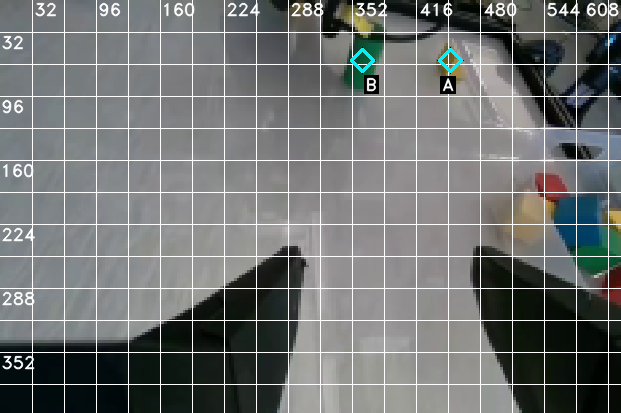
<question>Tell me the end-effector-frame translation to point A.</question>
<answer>Looks like 11.3 centimetres right, 5.5 centimetres up and 39.6 centimetres forward.</answer>
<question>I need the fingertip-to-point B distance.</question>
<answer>roughly 31.7 centimetres</answer>
